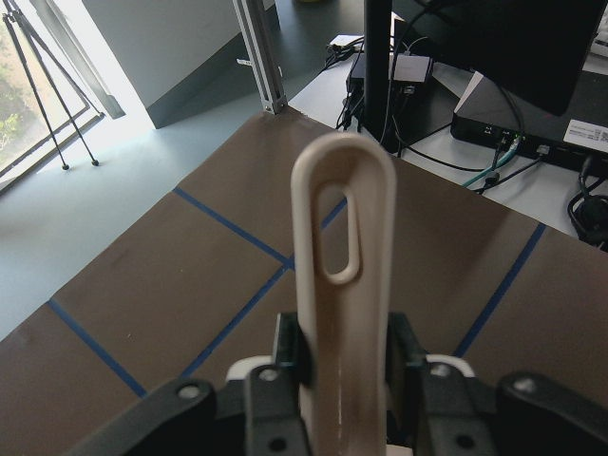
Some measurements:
Prompt: Estimate the distance that separates point (x=319, y=166) and point (x=276, y=227). Give it in cm.
Response: 49.0

Prompt: Estimate the distance that separates point (x=110, y=374) and point (x=502, y=313). Give it in cm.
Response: 47.0

Prompt: Estimate the distance that separates point (x=45, y=401) and point (x=510, y=66). Give it in cm.
Response: 71.7

Prompt: What's the depth of point (x=319, y=166) in this frame (cm)?
Response: 13.2

Prompt: Distance of point (x=276, y=227) from the lens (cm)?
Response: 62.0

Prompt: Under 100 centimetres from the camera, point (x=502, y=313)? True or false?
Response: true

Prompt: Depth estimate for point (x=510, y=66), please. Give it in cm.
Response: 58.0

Prompt: distance camera point (x=208, y=25)
Give it in cm.
Response: 202.1

